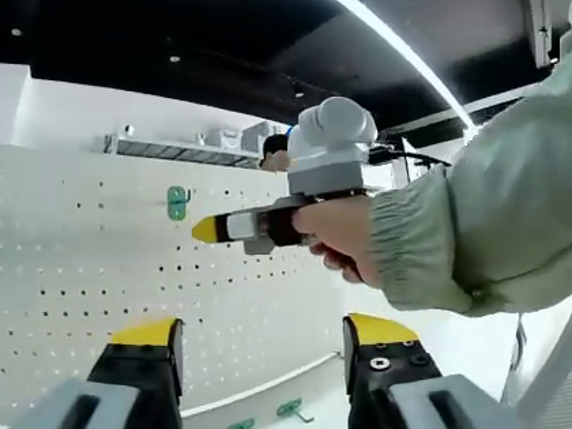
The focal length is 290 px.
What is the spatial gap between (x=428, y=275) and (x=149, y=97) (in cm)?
325.1

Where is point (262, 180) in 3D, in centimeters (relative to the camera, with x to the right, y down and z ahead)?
(-3.8, -5.4, 45.7)

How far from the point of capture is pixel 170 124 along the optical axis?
9.359 ft

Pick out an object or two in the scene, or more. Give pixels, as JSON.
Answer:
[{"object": "plate", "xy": [10, 260]}]

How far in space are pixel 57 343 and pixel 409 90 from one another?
4.526 metres

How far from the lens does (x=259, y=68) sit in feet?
9.498

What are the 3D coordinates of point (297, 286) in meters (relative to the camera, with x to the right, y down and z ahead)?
(0.021, 0.126, 0.494)

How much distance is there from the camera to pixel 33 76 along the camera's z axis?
1824 millimetres

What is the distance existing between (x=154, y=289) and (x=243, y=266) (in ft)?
0.454

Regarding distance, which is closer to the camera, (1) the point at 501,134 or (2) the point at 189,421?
(1) the point at 501,134

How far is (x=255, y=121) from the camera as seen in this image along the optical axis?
3.695 meters

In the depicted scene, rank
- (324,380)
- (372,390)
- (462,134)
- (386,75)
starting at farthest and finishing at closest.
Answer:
(462,134) > (386,75) > (324,380) > (372,390)

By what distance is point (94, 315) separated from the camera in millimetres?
271

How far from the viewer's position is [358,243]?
0.189 metres

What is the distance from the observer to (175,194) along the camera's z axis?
0.355 meters

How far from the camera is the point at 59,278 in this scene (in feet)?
0.806

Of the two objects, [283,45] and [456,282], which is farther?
[283,45]

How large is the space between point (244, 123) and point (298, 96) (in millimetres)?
796
